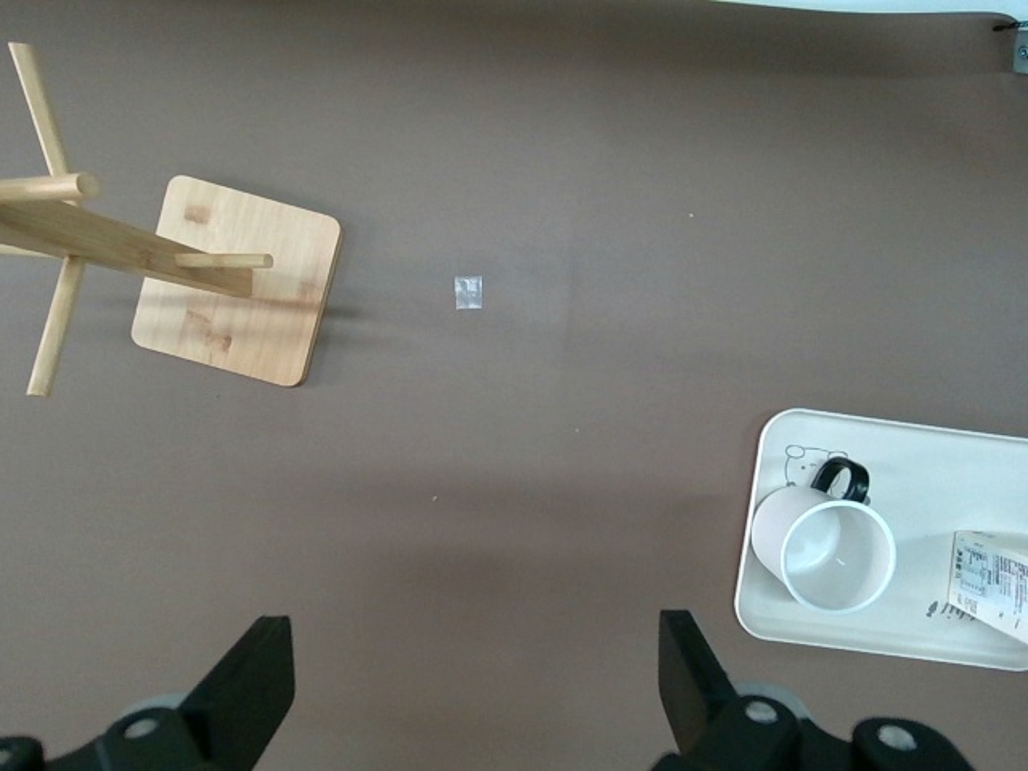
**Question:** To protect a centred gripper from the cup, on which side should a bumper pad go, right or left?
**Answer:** Right

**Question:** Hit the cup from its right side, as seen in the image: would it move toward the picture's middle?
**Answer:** Yes

